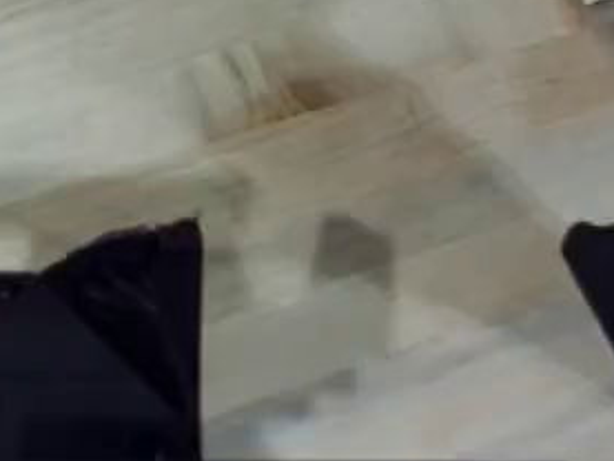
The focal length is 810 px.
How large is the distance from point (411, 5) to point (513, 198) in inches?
4.81

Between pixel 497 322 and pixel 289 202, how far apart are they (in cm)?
13.4

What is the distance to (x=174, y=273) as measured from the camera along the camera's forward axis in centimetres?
16.4

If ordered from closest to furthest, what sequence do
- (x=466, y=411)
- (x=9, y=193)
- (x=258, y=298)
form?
(x=9, y=193)
(x=258, y=298)
(x=466, y=411)

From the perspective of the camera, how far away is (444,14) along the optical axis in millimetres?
462

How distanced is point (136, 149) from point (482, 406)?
233 millimetres

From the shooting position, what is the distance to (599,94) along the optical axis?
48.6cm

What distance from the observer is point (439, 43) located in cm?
46.1

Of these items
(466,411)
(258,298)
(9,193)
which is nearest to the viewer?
(9,193)

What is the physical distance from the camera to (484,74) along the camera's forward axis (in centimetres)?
46.8

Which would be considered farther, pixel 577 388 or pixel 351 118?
pixel 577 388

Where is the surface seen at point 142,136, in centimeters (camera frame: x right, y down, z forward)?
(-8.6, -4.9, 41.5)

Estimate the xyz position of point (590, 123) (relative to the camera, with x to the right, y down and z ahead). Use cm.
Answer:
(16.1, -6.2, 48.4)

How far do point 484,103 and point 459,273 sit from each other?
0.318 feet

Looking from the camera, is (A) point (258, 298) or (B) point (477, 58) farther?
(B) point (477, 58)

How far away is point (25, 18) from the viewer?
0.400 metres

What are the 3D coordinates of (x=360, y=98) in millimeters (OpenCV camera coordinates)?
(29, -73, 448)

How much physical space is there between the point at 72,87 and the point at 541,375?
30.0cm

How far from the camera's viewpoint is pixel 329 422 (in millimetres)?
438

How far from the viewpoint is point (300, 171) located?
43.8cm

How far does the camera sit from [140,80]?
416 mm

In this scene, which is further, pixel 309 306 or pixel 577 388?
pixel 577 388

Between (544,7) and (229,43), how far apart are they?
0.609ft
